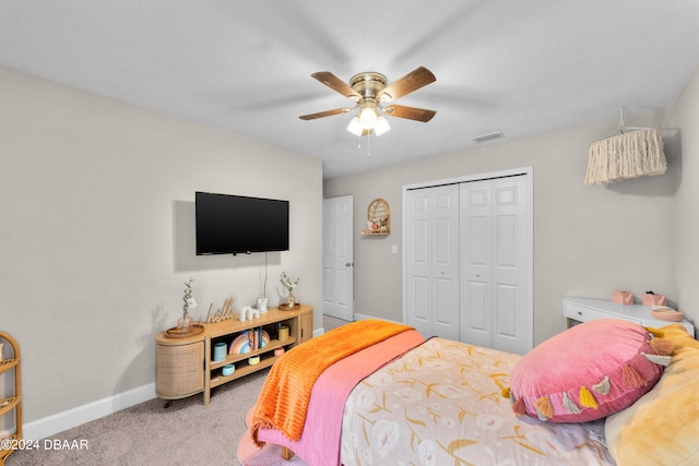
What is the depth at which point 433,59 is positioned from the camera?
1796 mm

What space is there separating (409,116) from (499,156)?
186 centimetres

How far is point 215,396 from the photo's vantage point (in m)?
2.53

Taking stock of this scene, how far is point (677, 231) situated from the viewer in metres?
2.34

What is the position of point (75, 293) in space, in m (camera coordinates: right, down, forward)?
(-1.96, 0.43, 2.13)

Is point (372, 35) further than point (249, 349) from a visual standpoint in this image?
No

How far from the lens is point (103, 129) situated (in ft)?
7.43

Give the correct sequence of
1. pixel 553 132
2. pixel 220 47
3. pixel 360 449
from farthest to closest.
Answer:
pixel 553 132 → pixel 220 47 → pixel 360 449

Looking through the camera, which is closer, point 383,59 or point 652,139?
point 383,59

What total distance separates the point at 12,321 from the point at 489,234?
4120mm

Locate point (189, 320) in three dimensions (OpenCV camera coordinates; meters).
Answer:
(-1.34, 0.73, 2.50)

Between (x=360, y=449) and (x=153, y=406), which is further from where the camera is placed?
(x=153, y=406)

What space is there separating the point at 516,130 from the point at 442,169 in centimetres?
99

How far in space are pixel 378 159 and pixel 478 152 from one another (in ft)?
4.15

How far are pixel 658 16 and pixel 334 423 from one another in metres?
2.54

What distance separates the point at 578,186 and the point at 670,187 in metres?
0.61

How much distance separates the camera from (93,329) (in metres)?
2.21

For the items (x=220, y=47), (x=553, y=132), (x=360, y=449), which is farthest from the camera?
(x=553, y=132)

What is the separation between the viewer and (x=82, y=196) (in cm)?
217

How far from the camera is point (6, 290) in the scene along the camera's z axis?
1889 millimetres

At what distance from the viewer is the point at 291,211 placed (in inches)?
142

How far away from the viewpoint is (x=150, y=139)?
250 cm

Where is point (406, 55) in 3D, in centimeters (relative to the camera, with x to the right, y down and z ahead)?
(33, -104, 174)
